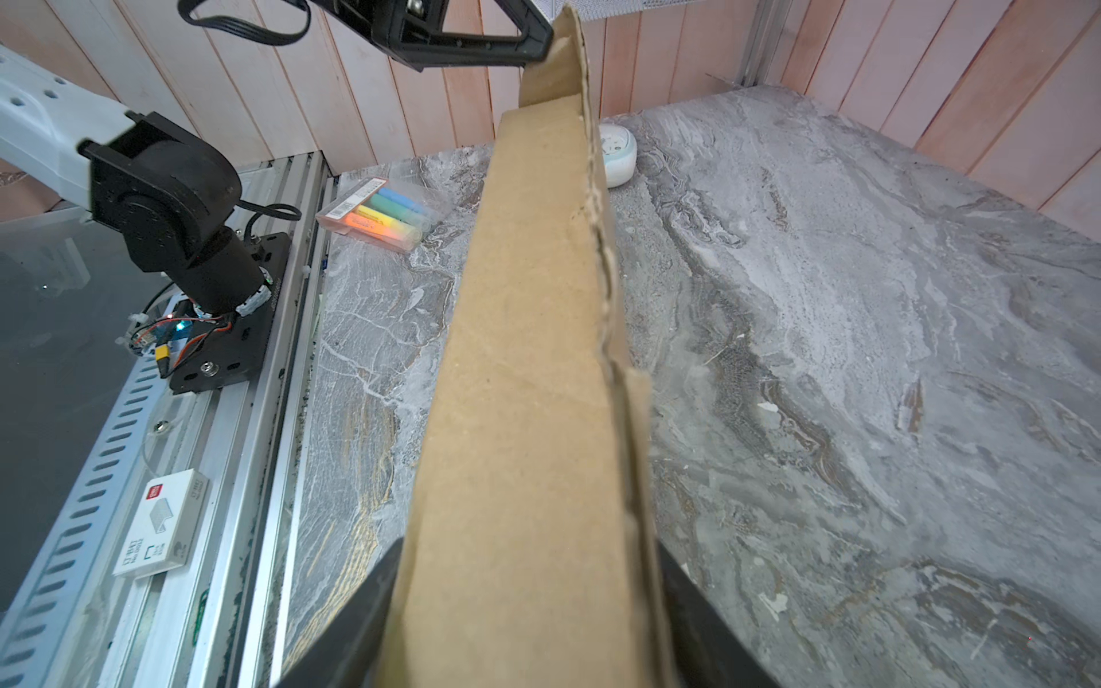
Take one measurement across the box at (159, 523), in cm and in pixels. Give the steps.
Real span ≈ 3.9 cm
Edges: (134, 515), (193, 536)
Span in pixels = √((193 - 134)² + (536 - 515)²) = 63 px
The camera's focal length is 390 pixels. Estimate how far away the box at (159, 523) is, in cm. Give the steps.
Depth = focal length × real span / span in pixels = 390 × 3.9 / 63 = 24.1 cm
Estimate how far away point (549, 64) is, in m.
0.213
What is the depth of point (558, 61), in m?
0.211
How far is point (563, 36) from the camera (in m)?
0.206
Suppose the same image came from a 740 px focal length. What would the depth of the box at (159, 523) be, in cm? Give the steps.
Depth = focal length × real span / span in pixels = 740 × 3.9 / 63 = 45.8 cm
